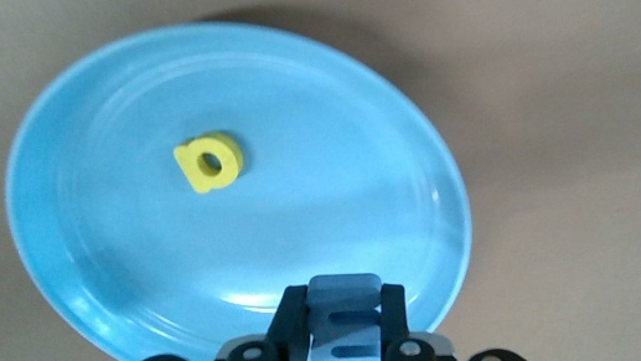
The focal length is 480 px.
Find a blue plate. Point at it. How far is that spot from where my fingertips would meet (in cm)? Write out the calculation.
Where the fingertips would meet: pixel (344, 312), depth ≈ 16.4 cm
Blue plate: pixel (154, 267), depth ≈ 23.7 cm
Forward = object depth − fingertip depth = 23.7 − 16.4 = 7.3 cm
Right of the fingertips ≈ -9.9 cm
Down from the fingertips ≈ 0.5 cm
Total distance = √(forward² + right² + down²) = √(7.3² + (-9.9)² + 0.5²) = 12.3 cm
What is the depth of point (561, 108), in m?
0.209
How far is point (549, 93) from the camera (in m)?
0.206
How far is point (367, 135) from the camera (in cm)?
20.7
